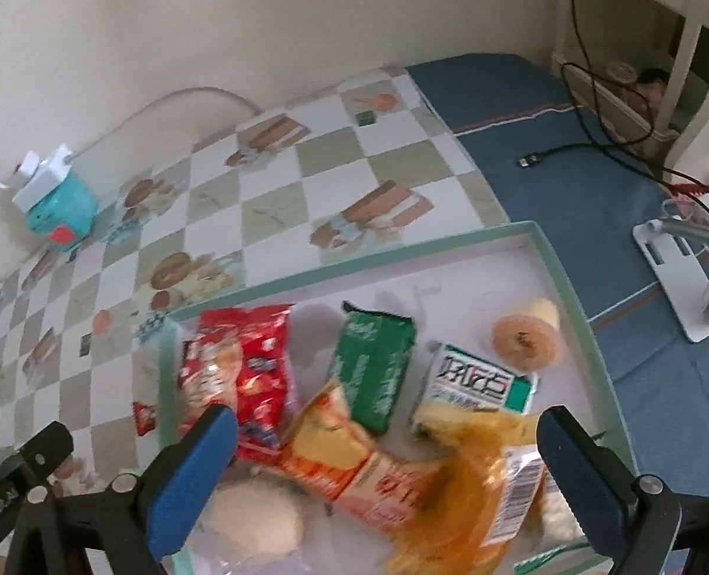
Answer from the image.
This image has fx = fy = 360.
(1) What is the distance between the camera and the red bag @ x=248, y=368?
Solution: 18.3 centimeters
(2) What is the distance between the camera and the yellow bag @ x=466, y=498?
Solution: 13.6 centimeters
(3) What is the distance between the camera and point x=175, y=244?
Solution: 34.1 centimeters
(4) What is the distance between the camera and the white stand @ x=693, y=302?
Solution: 19.7 centimeters
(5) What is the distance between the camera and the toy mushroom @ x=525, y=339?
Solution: 19.5 centimeters
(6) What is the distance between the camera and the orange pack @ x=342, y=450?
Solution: 16.2 centimeters
